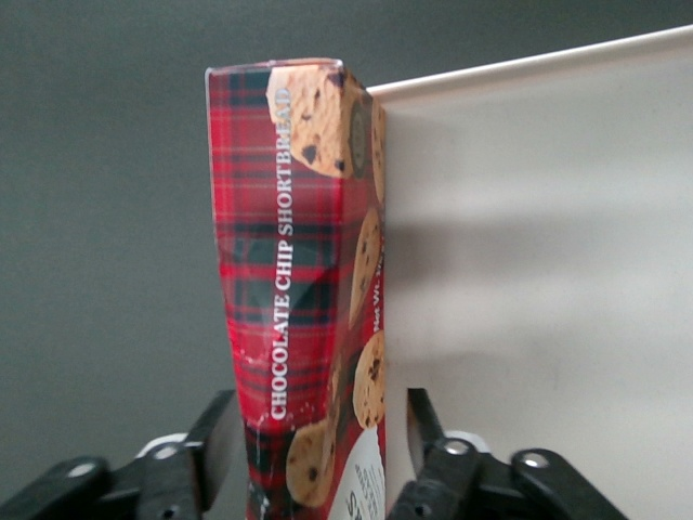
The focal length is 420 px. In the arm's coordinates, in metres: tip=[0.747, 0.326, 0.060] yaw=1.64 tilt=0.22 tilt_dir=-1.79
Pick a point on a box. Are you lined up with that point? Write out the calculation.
Box: at (292, 271)
Going straight down, the gripper lands at: (329, 383)
Gap right in the image ~ 0.011 m, after correcting for the viewing angle (in raw pixels, the point is left of the landing spot)
Gap up in the image ~ 0.057 m
Image right, in the arm's axes = (cos(yaw), sin(yaw)) = (cos(1.64), sin(1.64)) = (-0.069, 0.998)
Image up, in the arm's axes = (-sin(yaw), cos(yaw)) = (-0.998, -0.069)
Move = gap right * image right + gap up * image up = 0.011 * (-0.069, 0.998) + 0.057 * (-0.998, -0.069) = (-0.058, 0.007) m
Goal = tip + move = (0.747, 0.326) + (-0.058, 0.007) = (0.689, 0.333) m
Distance to move = sqrt((-0.058)**2 + 0.007**2) = 0.058 m
Lined up (within 0.02 m)? 0.058 >= 0.02, so no
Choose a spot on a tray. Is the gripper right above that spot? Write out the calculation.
Tray: at (541, 271)
Going straight down, the gripper lands at: (329, 383)
Gap right in the image ~ 0.084 m
Gap up in the image ~ 0.049 m
Image right, in the arm's axes = (cos(yaw), sin(yaw)) = (cos(1.64), sin(1.64)) = (-0.069, 0.998)
Image up, in the arm's axes = (-sin(yaw), cos(yaw)) = (-0.998, -0.069)
Move = gap right * image right + gap up * image up = 0.084 * (-0.069, 0.998) + 0.049 * (-0.998, -0.069) = (-0.055, 0.080) m
Goal = tip + move = (0.747, 0.326) + (-0.055, 0.080) = (0.692, 0.406) m
Distance to move = sqrt((-0.055)**2 + 0.080**2) = 0.097 m
Lined up (within 0.02 m)? 0.097 >= 0.02, so no
